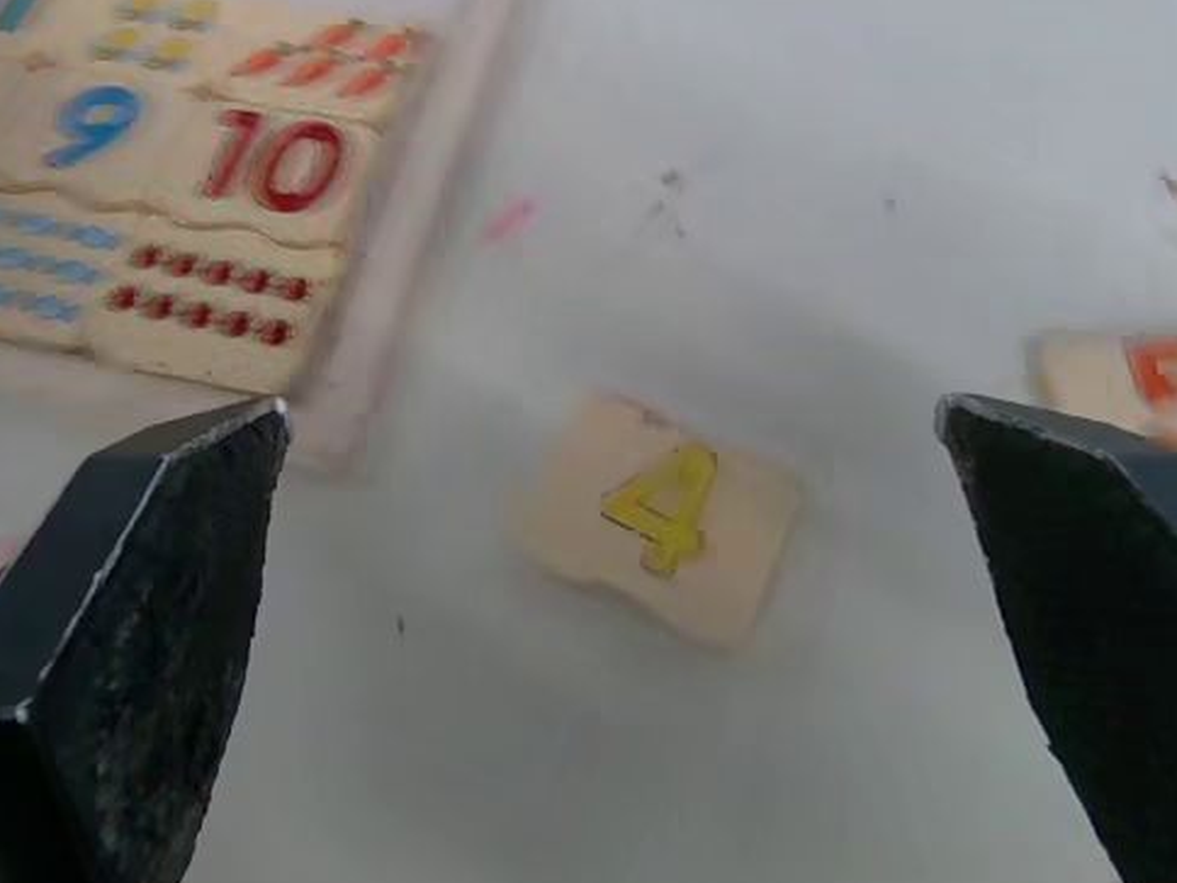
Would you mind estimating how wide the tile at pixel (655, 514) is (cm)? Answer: About 4 cm
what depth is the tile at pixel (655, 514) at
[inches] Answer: About 6 in
